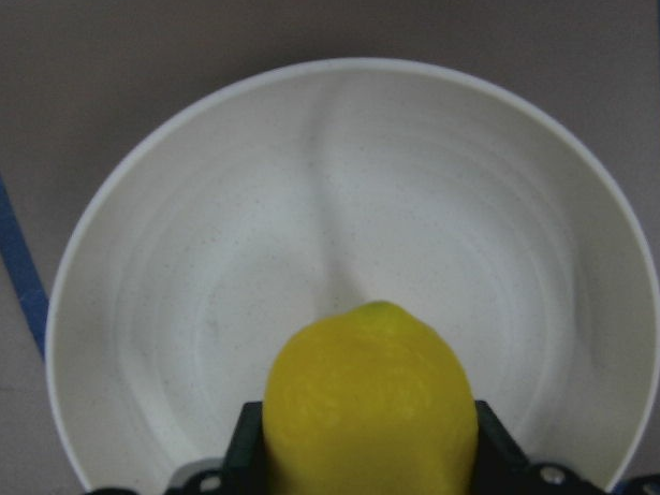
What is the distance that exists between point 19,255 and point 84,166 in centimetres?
4.0

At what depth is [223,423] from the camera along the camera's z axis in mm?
187

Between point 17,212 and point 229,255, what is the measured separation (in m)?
0.07

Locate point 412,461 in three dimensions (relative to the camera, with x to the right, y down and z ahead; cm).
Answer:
(2.1, 5.4, 12.7)

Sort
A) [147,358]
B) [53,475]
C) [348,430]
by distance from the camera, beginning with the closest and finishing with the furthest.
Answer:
[348,430], [147,358], [53,475]

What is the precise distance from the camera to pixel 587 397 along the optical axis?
179 millimetres

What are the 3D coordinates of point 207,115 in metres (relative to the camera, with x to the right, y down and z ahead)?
(-0.034, -0.037, 0.139)

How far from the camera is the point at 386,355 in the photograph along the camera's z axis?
136 mm

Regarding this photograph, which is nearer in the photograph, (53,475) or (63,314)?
(63,314)

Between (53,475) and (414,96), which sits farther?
(53,475)

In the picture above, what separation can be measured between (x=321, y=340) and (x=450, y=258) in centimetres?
6.0

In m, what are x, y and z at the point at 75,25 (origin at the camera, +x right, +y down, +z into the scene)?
(-0.080, -0.070, 0.156)

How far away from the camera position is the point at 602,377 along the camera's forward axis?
0.575 feet

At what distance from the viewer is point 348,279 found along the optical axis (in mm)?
176

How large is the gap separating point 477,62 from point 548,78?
25 millimetres

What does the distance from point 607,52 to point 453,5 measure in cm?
5.4

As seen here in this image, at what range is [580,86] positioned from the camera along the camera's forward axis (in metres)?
0.17

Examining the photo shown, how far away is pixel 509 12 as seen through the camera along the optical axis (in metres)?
0.16

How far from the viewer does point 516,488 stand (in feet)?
0.36

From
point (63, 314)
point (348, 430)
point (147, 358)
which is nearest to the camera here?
point (348, 430)

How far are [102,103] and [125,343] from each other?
8.1 centimetres

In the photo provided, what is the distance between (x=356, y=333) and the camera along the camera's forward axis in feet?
0.47
